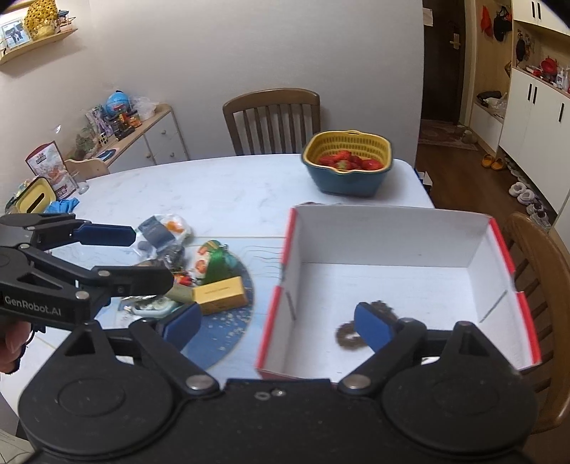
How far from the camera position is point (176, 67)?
1.058 m

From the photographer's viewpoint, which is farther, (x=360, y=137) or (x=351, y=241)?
(x=360, y=137)

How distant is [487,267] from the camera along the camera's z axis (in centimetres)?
28.3

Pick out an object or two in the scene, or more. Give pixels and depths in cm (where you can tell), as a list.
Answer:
- white marble-look table (214, 189): 60.1 cm
- brown wooden floor (474, 193): 160.6 cm
- plain pale wall (249, 43): 96.3 cm
- small wall shelf (36, 39)
- low white sideboard (157, 139): 113.9 cm
- wooden slat-back chair (273, 120): 121.3 cm

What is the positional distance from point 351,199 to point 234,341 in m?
0.342

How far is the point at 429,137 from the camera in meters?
2.186

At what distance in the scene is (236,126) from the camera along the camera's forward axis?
1.189 meters

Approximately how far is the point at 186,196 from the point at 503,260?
0.625 meters

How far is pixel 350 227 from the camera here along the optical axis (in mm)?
348

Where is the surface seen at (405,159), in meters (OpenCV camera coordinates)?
(0.705, -0.467, 1.310)

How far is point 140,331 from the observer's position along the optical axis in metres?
0.077

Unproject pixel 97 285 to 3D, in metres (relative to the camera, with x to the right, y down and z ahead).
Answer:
(-0.101, 0.023, 0.121)

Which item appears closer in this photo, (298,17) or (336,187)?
(336,187)

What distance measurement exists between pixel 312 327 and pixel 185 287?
19.9cm

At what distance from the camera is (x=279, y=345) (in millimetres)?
265

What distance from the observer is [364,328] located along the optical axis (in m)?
0.118

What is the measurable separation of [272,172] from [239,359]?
1.427ft

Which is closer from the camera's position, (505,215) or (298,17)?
(298,17)
